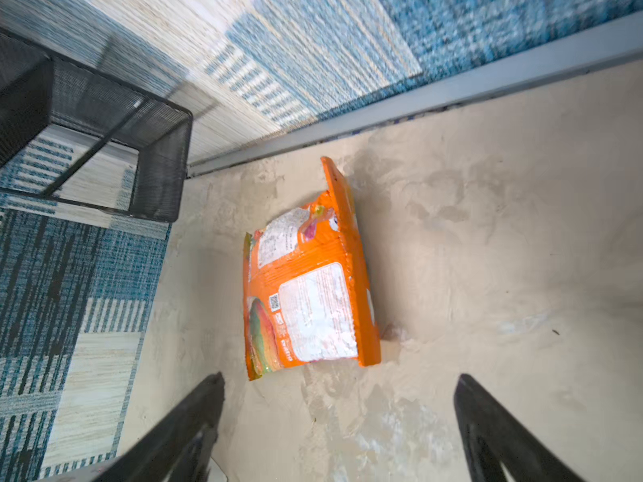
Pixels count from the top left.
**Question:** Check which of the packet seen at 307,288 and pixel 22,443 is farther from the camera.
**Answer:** The farther one is pixel 22,443.

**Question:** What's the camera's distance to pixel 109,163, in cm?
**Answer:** Roughly 61.4 centimetres.

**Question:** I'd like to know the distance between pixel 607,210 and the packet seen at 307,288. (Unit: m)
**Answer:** About 0.164 metres apart.

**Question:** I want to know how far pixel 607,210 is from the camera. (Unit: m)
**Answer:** Somewhere near 0.110 metres.

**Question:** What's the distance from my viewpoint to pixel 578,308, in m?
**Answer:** I'd estimate 0.111 metres.

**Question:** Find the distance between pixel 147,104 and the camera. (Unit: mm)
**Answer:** It's about 299 millimetres away.

